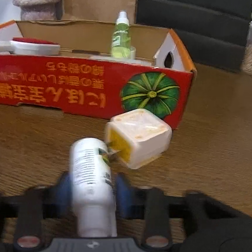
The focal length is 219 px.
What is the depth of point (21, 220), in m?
0.067
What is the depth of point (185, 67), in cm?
21.5
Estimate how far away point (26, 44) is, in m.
0.302
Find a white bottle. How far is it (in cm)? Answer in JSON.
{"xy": [91, 178], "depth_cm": 12.9}
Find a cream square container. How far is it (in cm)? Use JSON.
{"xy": [138, 137], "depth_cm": 17.2}
